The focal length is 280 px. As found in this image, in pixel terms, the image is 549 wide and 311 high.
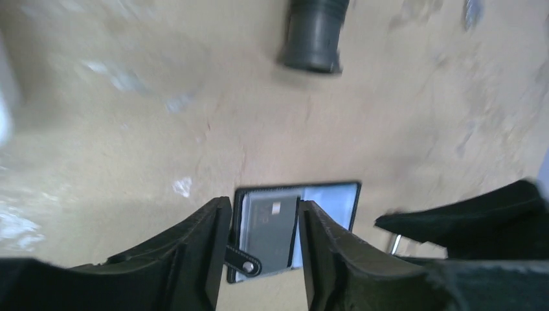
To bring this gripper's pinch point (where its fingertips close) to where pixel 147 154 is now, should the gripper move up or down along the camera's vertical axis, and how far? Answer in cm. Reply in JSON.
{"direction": "up", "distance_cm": 2.7}

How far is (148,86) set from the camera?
0.202m

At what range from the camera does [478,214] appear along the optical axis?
0.224m

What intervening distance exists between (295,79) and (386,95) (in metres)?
0.126

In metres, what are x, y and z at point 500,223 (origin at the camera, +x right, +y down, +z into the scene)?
(0.180, 0.053, 0.224)

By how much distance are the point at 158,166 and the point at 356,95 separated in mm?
209

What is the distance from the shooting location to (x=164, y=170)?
223 mm

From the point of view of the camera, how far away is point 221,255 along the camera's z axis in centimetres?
13.0

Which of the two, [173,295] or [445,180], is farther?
[445,180]

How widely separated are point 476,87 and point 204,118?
0.404m

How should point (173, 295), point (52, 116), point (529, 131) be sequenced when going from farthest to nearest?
point (529, 131) > point (52, 116) > point (173, 295)

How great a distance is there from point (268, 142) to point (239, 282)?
0.493 feet

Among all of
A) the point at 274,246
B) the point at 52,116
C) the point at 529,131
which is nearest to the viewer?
the point at 52,116

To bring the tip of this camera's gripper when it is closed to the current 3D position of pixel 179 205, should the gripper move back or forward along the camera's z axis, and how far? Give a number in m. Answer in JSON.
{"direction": "forward", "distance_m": 0.088}

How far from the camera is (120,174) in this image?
208 millimetres

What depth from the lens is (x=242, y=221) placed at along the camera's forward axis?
0.879ft

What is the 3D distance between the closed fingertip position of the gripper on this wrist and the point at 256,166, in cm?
11.7

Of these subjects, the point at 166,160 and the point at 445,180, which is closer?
the point at 166,160

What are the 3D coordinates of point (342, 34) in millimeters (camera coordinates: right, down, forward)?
(62, -121, 270)

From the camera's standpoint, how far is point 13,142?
17.4 cm

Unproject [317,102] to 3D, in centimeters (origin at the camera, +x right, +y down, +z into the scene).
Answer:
(3.9, -5.5, 27.8)

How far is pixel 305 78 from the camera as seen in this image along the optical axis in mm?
264

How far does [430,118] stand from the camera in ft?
1.225

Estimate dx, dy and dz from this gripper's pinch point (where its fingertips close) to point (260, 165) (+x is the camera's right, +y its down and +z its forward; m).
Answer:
(-0.009, -0.017, 0.117)

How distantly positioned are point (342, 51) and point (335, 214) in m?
0.179

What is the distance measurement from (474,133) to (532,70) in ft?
0.565

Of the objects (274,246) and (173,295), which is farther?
(274,246)
